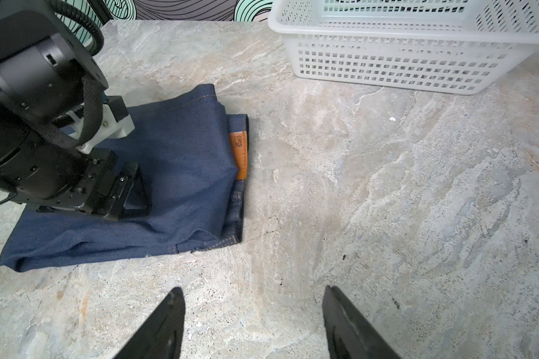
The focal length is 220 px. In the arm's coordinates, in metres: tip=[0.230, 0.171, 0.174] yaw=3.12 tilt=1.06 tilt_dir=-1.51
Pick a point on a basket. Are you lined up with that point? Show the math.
Basket: pixel (391, 64)
Spot straight below the gripper: (271, 321)
Error right in the picture ≈ 0.189 m
Error up in the picture ≈ 0.284 m
Picture right, in the arm's axes = (cos(yaw), sin(yaw)) = (cos(3.12), sin(3.12)) = (-1.000, 0.022)
Picture up, in the arm's axes = (-sin(yaw), cos(yaw)) = (-0.022, -1.000)
Move = error right × picture right + error up × picture up = 0.189 × (-1.000, 0.022) + 0.284 × (-0.022, -1.000) = (-0.195, -0.280) m
Goal = tip + move = (0.230, 0.171) + (-0.195, -0.280) = (0.035, -0.109) m
Length of the move = √((-0.195)² + (-0.280)²) = 0.341 m
Lined up (within 0.02 m)? 0.341 ≥ 0.02, so no
